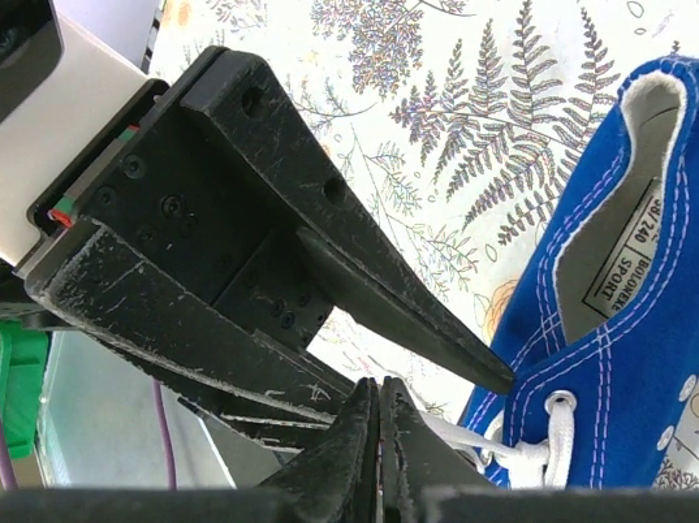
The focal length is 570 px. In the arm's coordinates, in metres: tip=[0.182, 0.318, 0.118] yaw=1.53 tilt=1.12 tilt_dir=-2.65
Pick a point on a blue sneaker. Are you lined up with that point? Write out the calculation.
Blue sneaker: pixel (676, 224)
Going straight down, the gripper lands at: (465, 378)
Gap right in the picture ≈ 0.057 m
Gap up in the picture ≈ 0.041 m
Picture right, in the arm's axes = (cos(yaw), sin(yaw)) = (cos(1.53), sin(1.53)) = (0.041, 0.999)
Picture up, in the arm's axes = (-sin(yaw), cos(yaw)) = (-0.999, 0.041)
Move = gap right × picture right + gap up × picture up = 0.057 × (0.041, 0.999) + 0.041 × (-0.999, 0.041) = (-0.039, 0.059) m
Goal = tip + move = (0.182, 0.318) + (-0.039, 0.059) = (0.143, 0.377) m
Distance to move = √((-0.039)² + 0.059²) = 0.071 m
Lined up (within 0.02 m)? 0.071 ≥ 0.02, so no
